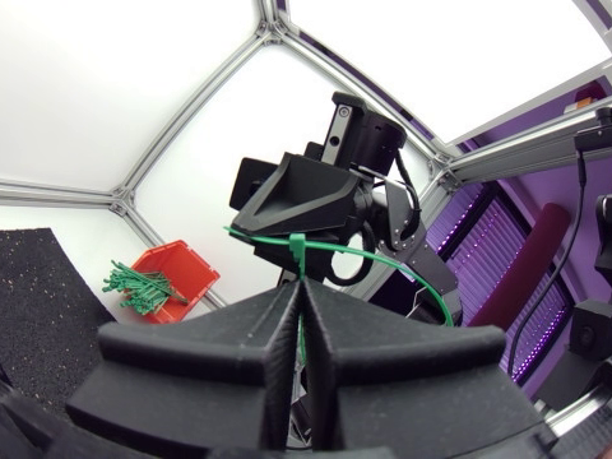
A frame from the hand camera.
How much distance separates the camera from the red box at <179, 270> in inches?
27.3 in.
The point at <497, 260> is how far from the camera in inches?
96.8 in.
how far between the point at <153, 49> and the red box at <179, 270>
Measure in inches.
21.7 in.
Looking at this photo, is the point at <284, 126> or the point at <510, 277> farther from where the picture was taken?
The point at <510, 277>.
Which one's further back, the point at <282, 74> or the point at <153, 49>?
The point at <282, 74>.
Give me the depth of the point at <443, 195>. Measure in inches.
30.5 in.
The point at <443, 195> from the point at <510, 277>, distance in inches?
76.8 in.
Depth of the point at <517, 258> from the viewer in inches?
84.8 in.
